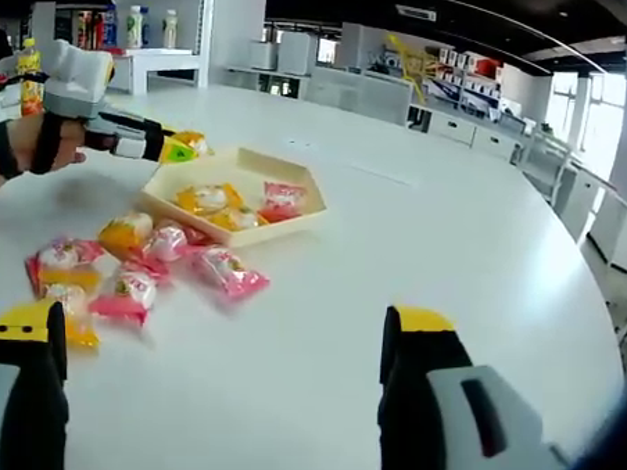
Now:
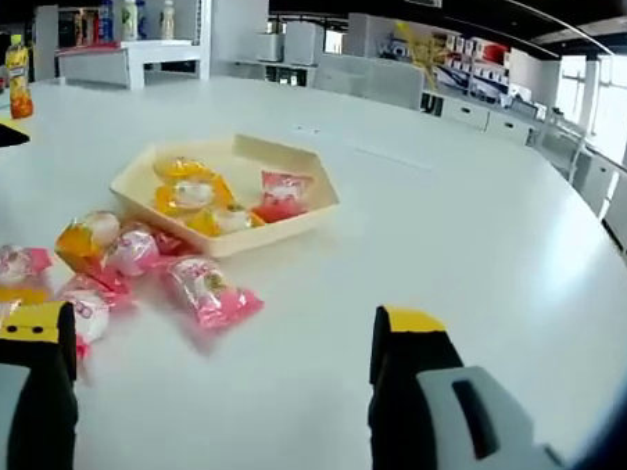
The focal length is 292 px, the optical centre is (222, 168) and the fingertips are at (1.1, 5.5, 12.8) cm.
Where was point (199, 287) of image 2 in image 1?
[224, 268]
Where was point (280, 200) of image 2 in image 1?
[280, 205]
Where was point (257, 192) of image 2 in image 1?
[260, 198]
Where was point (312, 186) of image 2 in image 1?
[306, 195]
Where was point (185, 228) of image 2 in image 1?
[209, 224]
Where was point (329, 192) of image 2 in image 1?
[319, 200]
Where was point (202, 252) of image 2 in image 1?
[222, 243]
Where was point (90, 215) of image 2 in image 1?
[128, 214]
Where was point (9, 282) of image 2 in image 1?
[65, 268]
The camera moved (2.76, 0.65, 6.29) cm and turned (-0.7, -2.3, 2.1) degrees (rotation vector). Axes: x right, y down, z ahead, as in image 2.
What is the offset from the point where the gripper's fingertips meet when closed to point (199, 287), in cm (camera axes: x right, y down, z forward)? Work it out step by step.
Same point in image 1: (224, 268)
Lens distortion: too large to triangulate
Depth: about 16.1 cm
Right of the camera: about -1.4 cm
Down from the camera: about 7.0 cm
From the fingertips = (right, down, depth) - fingertips = (-1.4, 7.0, 16.1) - (1.1, 5.5, 12.8) = (-2.5, 1.5, 3.3) cm
Between the fingers? no
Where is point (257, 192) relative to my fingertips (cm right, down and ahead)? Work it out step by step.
Same point in image 1: (260, 198)
Lens distortion: small
Without the rotation = (260, 198) rotated by (0.7, 2.3, -2.1) degrees = (273, 193)
Disparity in x = 273 - 257 = 16 px
Pixels from centre = 273 - 222 = 51 px
Depth = (focal length * move right - pixels from centre * move ahead) / disparity = (292 * 2.76 - 51 * 6.29) / 16 = (805.92 - 320.79) / 16 = 485.13 / 16 = 30.3 cm
Right of the camera = (x - centre x) * depth / focal length = (257 - 222) * 30.3 / 292 = 3.6 cm
Down from the camera = (y - centre y) * depth / focal length = (192 - 168) * 30.3 / 292 = 2.5 cm
From the fingertips = (right, down, depth) - fingertips = (3.6, 2.5, 30.3) - (1.1, 5.5, 12.8) = (2.5, -3.0, 17.5) cm
Between the fingers? no
